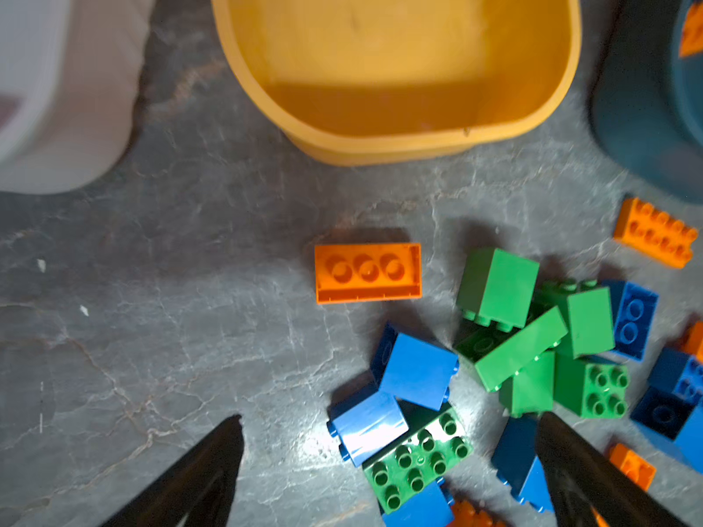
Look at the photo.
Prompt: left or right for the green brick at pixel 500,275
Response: right

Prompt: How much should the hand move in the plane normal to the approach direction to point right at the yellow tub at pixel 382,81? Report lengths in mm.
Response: 2 mm to the left and 99 mm up

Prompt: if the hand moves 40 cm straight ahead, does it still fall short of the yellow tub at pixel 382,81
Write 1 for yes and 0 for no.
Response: 0

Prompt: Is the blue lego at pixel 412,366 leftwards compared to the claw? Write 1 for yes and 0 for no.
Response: 0

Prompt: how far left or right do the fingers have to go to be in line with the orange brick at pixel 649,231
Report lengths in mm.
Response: 201 mm to the right

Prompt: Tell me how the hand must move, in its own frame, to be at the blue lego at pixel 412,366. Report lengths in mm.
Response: 14 mm to the right, 36 mm down and 62 mm forward

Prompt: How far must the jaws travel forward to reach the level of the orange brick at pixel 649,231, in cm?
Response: 15 cm

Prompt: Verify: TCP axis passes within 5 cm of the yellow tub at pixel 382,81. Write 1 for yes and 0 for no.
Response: 0

